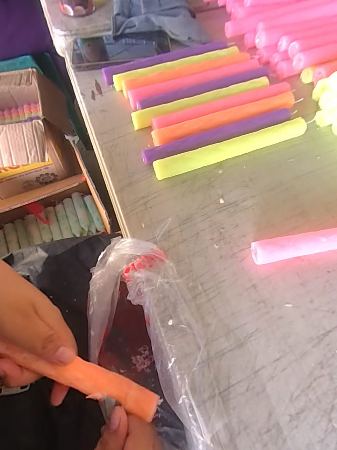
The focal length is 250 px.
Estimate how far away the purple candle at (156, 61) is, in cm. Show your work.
Endpoints: (105, 80), (225, 42)
Physical size ≈ 19.2 cm
Apparent size = √((225 − 105)² + (80 − 42)²) = 126 px
Distance from the camera = focal length × physical size / apparent size = 250 × 19.2 / 126 = 38.1 cm
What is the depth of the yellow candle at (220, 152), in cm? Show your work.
Endpoints: (154, 172), (306, 125)
Physical size ≈ 19.2 cm
Apparent size = √((306 − 154)² + (172 − 125)²) = 159 px
Distance from the camera = focal length × physical size / apparent size = 250 × 19.2 / 159 = 30.2 cm
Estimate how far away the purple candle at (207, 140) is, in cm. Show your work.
Endpoints: (142, 159), (290, 112)
Physical size ≈ 19.3 cm
Apparent size = √((290 − 142)² + (159 − 112)²) = 155 px
Distance from the camera = focal length × physical size / apparent size = 250 × 19.3 / 155 = 31.1 cm
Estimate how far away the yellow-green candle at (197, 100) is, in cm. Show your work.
Endpoints: (132, 122), (269, 84)
Physical size ≈ 19.2 cm
Apparent size = √((269 − 132)² + (122 − 84)²) = 142 px
Distance from the camera = focal length × physical size / apparent size = 250 × 19.2 / 142 = 33.8 cm
